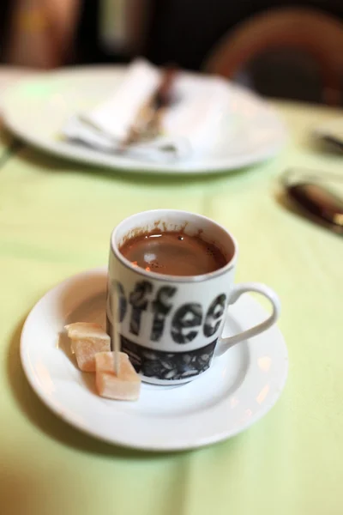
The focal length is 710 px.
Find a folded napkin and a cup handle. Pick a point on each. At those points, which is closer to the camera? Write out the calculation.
Folded napkin: at (174, 121), depth ≈ 59.8 cm
Cup handle: at (255, 328), depth ≈ 34.3 cm
Compare the depths: 34.3 < 59.8
Closer to the camera: cup handle
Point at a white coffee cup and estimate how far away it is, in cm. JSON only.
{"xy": [177, 302], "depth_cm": 31.9}
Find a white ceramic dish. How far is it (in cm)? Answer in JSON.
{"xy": [154, 405], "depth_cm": 32.3}
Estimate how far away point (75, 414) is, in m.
0.304
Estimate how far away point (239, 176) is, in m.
0.561
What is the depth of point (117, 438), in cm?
29.6
